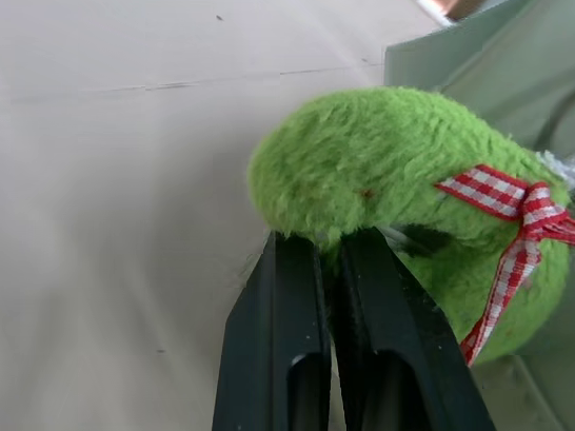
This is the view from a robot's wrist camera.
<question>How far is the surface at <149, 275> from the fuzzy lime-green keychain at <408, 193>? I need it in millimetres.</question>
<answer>107 mm</answer>
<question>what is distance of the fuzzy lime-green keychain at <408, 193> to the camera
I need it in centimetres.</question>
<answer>8 cm</answer>
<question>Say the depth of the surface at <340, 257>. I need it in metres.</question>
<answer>0.07 m</answer>
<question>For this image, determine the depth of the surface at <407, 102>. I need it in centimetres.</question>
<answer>8 cm</answer>
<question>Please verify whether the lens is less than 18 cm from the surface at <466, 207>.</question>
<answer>yes</answer>
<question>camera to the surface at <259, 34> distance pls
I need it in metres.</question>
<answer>0.31 m</answer>
